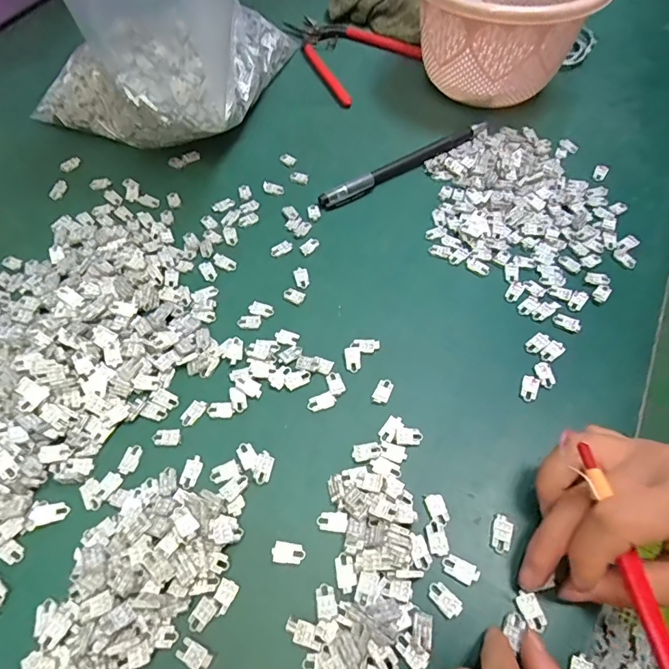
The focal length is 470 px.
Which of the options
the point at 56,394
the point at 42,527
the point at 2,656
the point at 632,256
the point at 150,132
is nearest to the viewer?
the point at 2,656

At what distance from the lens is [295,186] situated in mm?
353

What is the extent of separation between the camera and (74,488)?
232 mm

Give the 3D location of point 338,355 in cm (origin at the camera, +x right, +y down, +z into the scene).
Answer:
(0.2, 1.2, 27.0)

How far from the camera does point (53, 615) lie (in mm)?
201

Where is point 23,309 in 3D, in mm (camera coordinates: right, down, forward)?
(-191, -15, 288)

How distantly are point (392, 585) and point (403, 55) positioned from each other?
0.454 meters

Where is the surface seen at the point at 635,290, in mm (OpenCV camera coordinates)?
(190, -28, 295)

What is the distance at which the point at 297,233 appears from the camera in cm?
32.6

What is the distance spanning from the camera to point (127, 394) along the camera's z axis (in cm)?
25.9

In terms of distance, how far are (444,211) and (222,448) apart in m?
0.222

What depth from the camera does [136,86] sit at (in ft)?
1.068

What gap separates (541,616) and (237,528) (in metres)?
0.138

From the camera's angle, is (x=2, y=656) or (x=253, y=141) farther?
(x=253, y=141)

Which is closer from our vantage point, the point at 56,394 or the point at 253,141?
the point at 56,394

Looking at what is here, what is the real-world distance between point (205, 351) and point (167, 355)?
22mm

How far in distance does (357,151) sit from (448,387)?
0.215m

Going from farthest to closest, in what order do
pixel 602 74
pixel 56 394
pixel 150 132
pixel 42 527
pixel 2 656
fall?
pixel 602 74 > pixel 150 132 > pixel 56 394 > pixel 42 527 > pixel 2 656

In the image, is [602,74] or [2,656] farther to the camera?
[602,74]

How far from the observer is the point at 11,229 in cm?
33.3

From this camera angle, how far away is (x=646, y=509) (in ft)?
0.554

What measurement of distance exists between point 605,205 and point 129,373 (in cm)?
33.8

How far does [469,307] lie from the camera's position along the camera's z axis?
292mm
